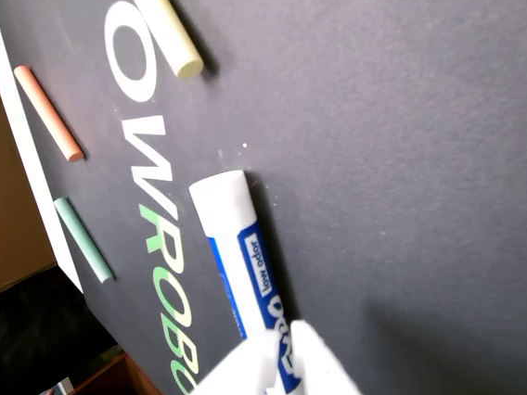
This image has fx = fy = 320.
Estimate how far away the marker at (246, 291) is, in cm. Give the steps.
Real size ≈ 1.6 cm
Opposite edges: (228, 297), (275, 283)
Apparent size = √((275 − 228)² + (297 − 283)²) = 49 px
Distance = focal length × real size / apparent size = 320 × 1.6 / 49 = 10.4 cm
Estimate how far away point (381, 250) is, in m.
0.084
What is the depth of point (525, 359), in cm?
6.9
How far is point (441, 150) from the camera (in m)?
0.067
